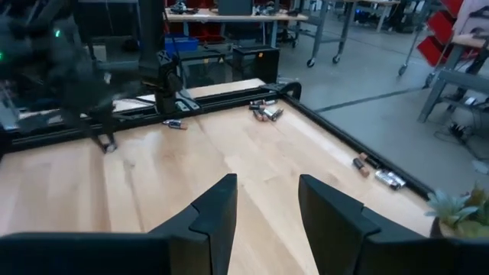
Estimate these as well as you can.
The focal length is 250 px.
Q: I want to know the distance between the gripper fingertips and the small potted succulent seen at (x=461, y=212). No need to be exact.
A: 38cm
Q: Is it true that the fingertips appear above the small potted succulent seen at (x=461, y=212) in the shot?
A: yes
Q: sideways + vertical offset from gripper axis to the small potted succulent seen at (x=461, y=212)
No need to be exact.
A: right by 29cm, down by 16cm
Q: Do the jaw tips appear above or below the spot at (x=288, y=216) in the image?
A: above
